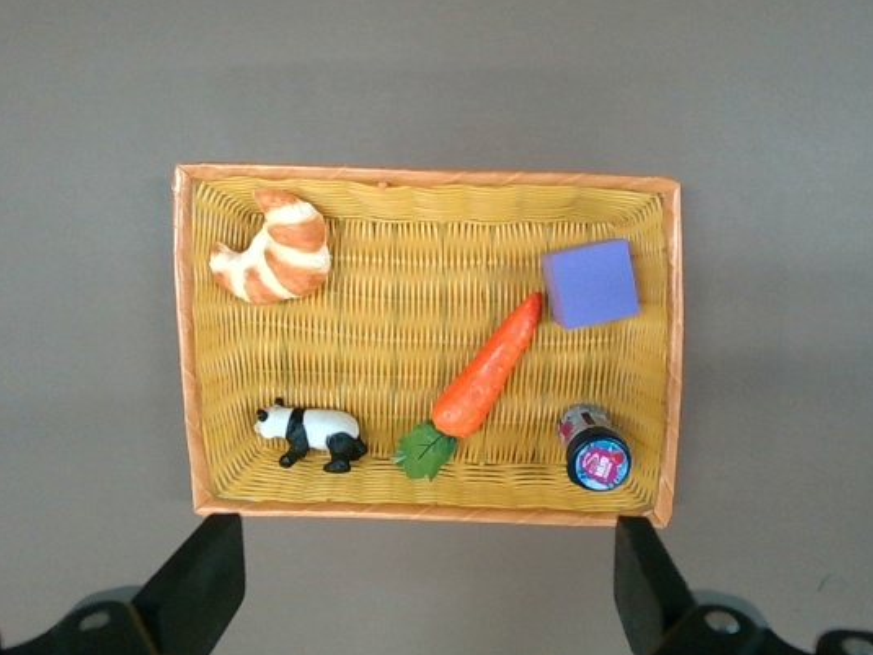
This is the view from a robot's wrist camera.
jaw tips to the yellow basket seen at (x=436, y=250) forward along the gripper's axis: 15.6in
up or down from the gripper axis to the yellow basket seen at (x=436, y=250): up
